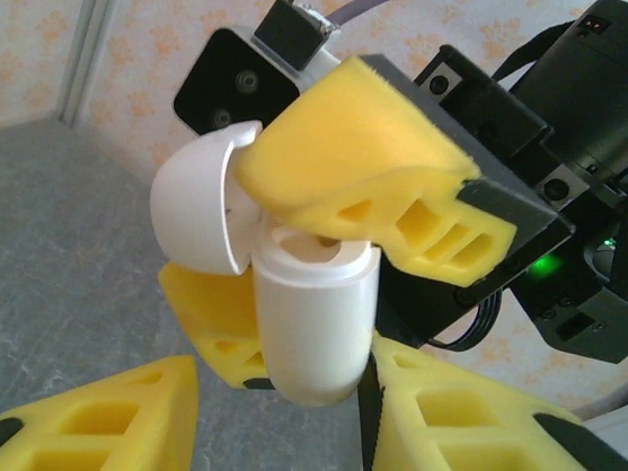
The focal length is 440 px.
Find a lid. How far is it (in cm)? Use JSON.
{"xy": [204, 218], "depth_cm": 6.6}
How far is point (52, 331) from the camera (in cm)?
48.2
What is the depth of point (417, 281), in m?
0.134
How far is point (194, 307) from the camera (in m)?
0.085
